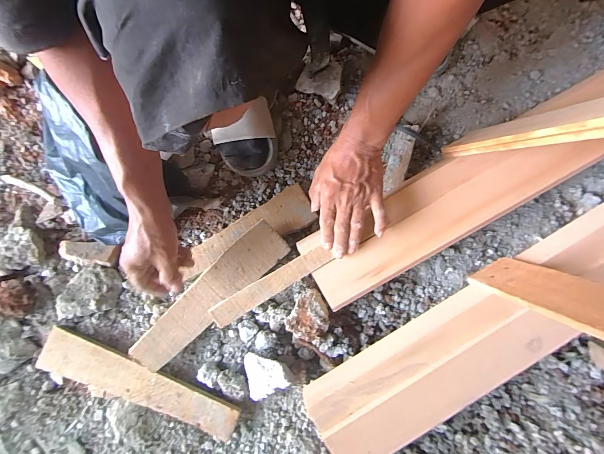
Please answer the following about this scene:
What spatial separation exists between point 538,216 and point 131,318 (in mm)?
685

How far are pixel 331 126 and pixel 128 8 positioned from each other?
429 millimetres

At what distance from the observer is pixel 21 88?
0.573 metres

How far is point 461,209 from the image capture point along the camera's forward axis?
41.9 cm

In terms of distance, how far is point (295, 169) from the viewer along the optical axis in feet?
1.835

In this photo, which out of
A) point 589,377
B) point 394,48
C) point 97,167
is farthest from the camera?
point 589,377

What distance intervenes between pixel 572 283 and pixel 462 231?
13.8cm

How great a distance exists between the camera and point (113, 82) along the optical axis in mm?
301

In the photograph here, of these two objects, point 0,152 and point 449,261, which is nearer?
point 449,261

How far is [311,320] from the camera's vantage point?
43.6 centimetres

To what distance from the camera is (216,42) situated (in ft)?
0.573

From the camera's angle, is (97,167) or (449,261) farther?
(449,261)

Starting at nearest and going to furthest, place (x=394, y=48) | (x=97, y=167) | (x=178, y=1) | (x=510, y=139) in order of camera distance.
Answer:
(x=178, y=1) → (x=394, y=48) → (x=510, y=139) → (x=97, y=167)

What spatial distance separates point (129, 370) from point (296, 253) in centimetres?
31.0

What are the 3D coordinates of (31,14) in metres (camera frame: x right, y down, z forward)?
(-0.211, -0.166, 0.232)

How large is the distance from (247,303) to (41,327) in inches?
13.88

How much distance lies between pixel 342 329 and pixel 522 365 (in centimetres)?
22.7

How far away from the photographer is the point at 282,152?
1.839ft

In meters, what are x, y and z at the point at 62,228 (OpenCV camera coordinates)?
(-0.410, 0.002, 0.510)

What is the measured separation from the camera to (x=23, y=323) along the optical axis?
0.474 meters

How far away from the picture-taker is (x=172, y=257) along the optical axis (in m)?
0.371

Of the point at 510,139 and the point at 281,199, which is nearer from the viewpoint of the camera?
the point at 510,139

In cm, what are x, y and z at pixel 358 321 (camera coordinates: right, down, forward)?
(9.0, 15.2, 47.9)
